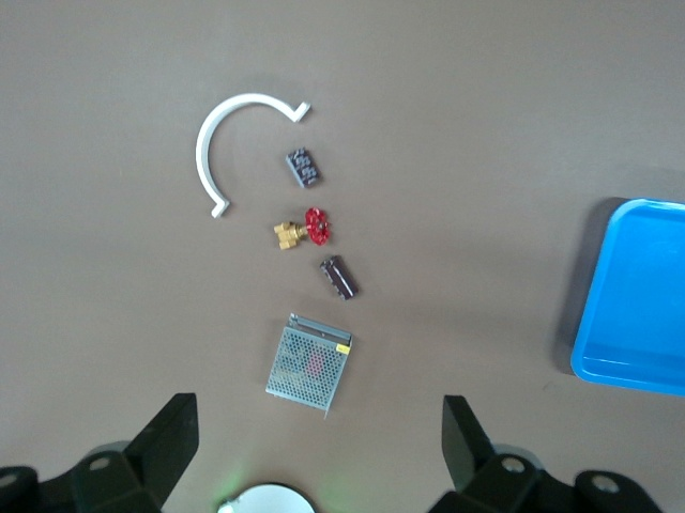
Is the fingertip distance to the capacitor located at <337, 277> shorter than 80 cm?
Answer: Yes.
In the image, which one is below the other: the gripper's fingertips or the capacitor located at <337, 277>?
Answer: The gripper's fingertips.
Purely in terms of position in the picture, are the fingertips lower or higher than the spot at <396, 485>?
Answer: Higher.
